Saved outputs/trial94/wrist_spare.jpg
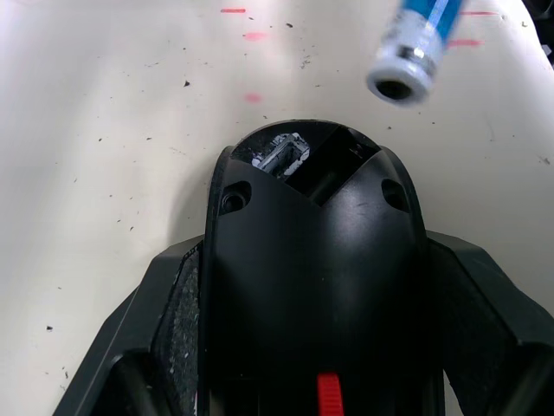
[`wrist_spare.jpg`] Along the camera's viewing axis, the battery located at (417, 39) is 3 in out.
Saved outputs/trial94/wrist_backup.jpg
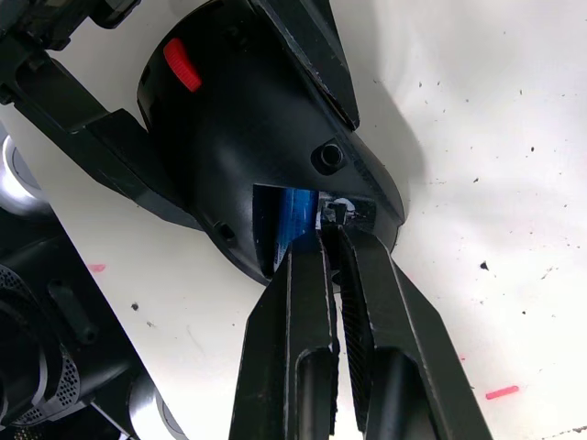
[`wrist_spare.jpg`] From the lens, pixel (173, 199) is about 4 in away.
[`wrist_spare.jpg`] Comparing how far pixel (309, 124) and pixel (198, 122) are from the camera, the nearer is pixel (309, 124).
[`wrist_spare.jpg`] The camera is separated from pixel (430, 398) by 3 in.
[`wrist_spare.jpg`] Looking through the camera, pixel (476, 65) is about 5 in away.
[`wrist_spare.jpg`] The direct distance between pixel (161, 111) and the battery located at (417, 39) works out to 4 in.
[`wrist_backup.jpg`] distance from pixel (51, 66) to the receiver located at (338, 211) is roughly 4 in
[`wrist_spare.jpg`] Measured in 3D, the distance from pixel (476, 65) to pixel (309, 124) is 4 in.
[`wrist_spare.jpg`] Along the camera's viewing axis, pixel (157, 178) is 5 in out.
